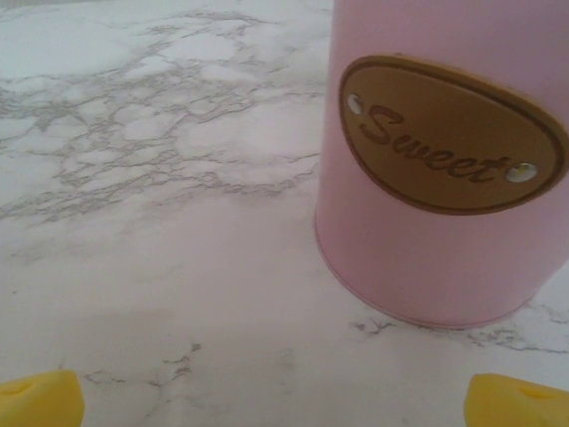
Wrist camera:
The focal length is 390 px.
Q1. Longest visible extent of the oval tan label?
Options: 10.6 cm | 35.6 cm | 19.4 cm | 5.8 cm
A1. 5.8 cm

